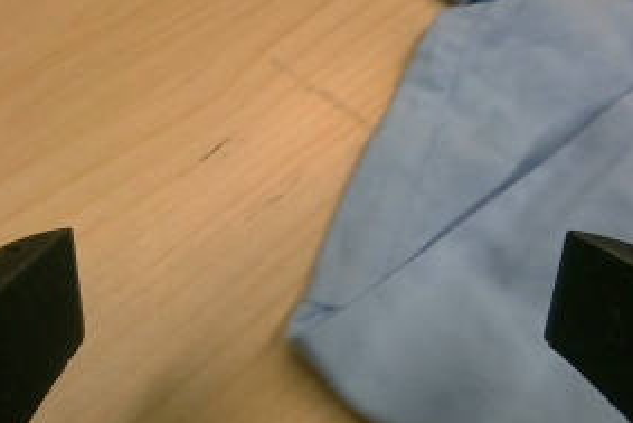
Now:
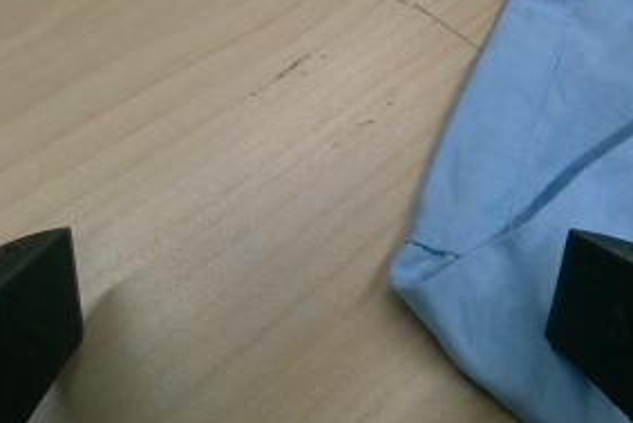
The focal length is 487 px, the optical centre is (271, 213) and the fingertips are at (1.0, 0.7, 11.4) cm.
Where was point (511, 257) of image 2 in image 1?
[384, 308]
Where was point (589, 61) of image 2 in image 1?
[458, 142]
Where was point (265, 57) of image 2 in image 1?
[192, 141]
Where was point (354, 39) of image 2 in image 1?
[269, 123]
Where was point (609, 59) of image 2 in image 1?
[475, 140]
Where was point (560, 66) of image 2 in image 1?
[434, 146]
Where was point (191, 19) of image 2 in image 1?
[129, 108]
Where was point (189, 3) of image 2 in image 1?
[127, 93]
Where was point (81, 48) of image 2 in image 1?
[33, 136]
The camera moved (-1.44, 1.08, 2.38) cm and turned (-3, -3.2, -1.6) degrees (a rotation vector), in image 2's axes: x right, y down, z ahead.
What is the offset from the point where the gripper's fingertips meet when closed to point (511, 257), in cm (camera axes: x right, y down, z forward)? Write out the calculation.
In image 1: (384, 308)
Lens distortion: small
Corrected for the turn = (384, 308) rotated by (3, 3.2, 1.6) degrees = (410, 286)
Parallax in x = 410 - 511 = -101 px
Pixels from centre = 410 - 271 = 139 px
Depth = (focal length * move right - pixels from centre * move ahead) / parallax = (487 * (-1.44) - 139 * 2.38) / (-101) = (-701.28 - 330.82) / (-101) = -1032.1 / (-101) = 10.2 cm
Right of the camera = (x - centre x) * depth / focal length = (511 - 271) * 10.2 / 487 = 5.0 cm
Down from the camera = (y - centre y) * depth / focal length = (257 - 213) * 10.2 / 487 = 0.9 cm
From the fingertips = (right, down, depth) - fingertips = (5.0, 0.9, 10.2) - (1.0, 0.7, 11.4) = (4.0, 0.2, -1.2) cm
Is that point where the fingertips would close? maybe
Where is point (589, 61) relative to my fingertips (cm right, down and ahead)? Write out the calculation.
In image 1: (458, 142)
Lens distortion: small
Corrected for the turn = (458, 142) rotated by (3, 3.2, 1.6) degrees = (494, 120)
Parallax in x = 494 - 589 = -95 px
Pixels from centre = 494 - 271 = 223 px
Depth = (focal length * move right - pixels from centre * move ahead) / parallax = (487 * (-1.44) - 223 * 2.38) / (-95) = (-701.28 - 530.74) / (-95) = -1232.02 / (-95) = 13.0 cm
Right of the camera = (x - centre x) * depth / focal length = (589 - 271) * 13.0 / 487 = 8.5 cm
Down from the camera = (y - centre y) * depth / focal length = (61 - 213) * 13.0 / 487 = -4.1 cm
From the fingertips = (right, down, depth) - fingertips = (8.5, -4.1, 13.0) - (1.0, 0.7, 11.4) = (7.5, -4.8, 1.6) cm
Is that point where the fingertips would close? no
